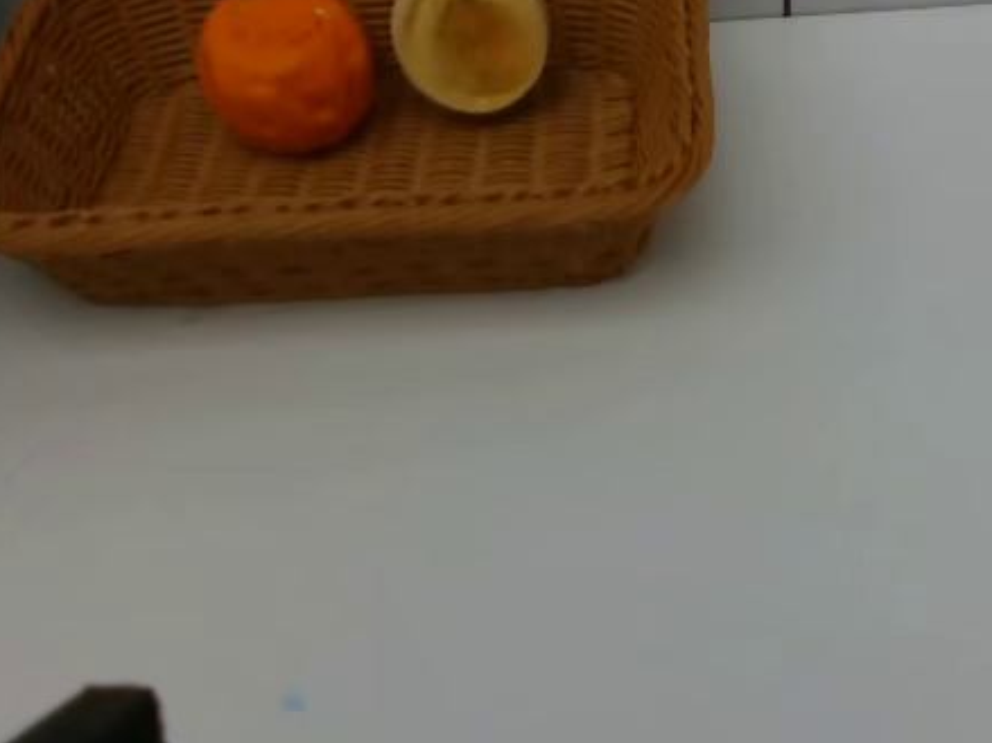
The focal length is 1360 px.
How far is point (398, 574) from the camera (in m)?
0.446
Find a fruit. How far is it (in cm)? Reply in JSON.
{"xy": [288, 80], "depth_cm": 54.7}
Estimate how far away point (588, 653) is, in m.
0.419
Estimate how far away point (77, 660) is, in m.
0.431
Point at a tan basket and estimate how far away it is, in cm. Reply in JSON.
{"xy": [86, 165], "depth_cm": 58.0}
